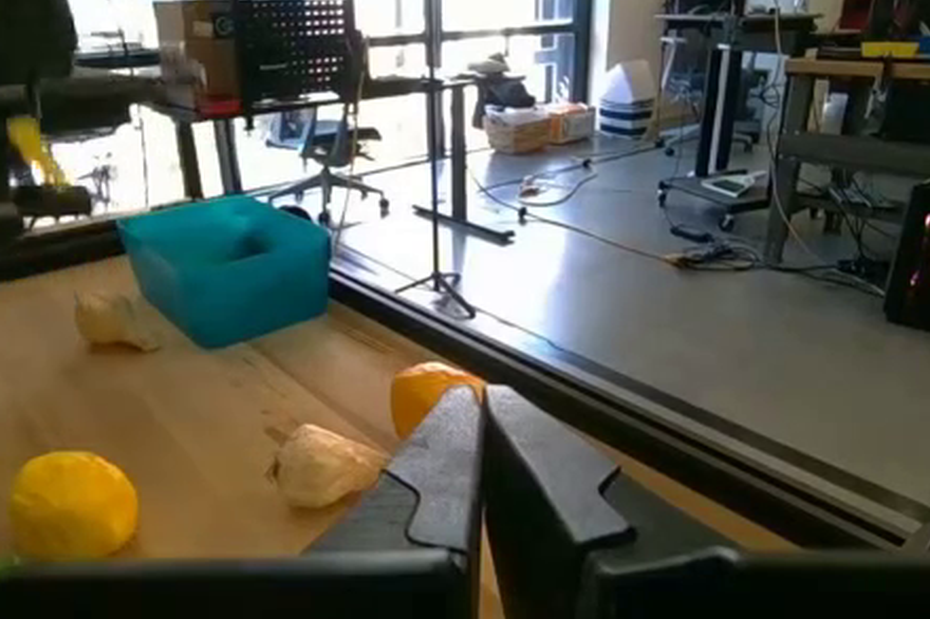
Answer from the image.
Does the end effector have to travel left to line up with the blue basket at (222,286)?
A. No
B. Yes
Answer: B
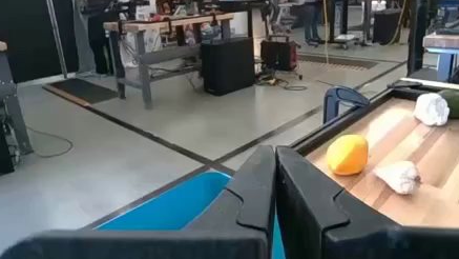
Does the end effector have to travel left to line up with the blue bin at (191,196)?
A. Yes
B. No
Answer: A
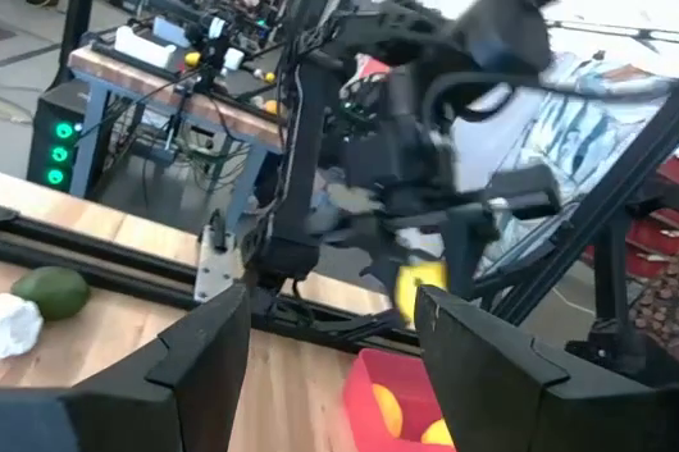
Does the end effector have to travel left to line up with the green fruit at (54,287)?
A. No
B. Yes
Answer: B
